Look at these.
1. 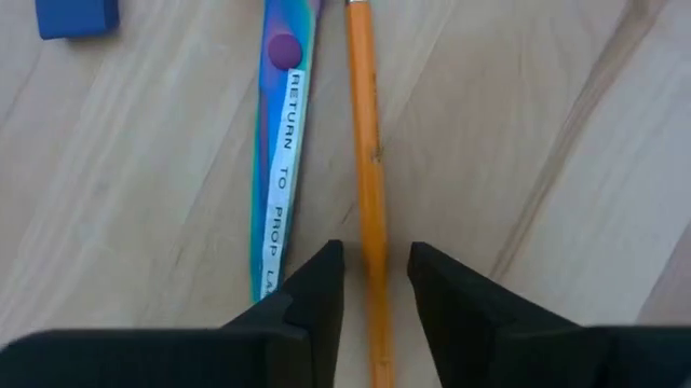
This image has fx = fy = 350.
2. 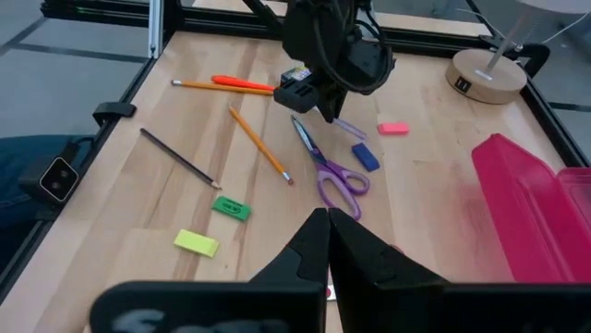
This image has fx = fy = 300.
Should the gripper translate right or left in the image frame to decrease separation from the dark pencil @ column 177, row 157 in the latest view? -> left
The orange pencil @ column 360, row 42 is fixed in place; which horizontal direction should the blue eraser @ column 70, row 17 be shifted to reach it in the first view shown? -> right
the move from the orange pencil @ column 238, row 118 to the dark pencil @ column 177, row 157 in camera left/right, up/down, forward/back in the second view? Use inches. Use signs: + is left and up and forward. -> 3.0, -2.5, -2.2
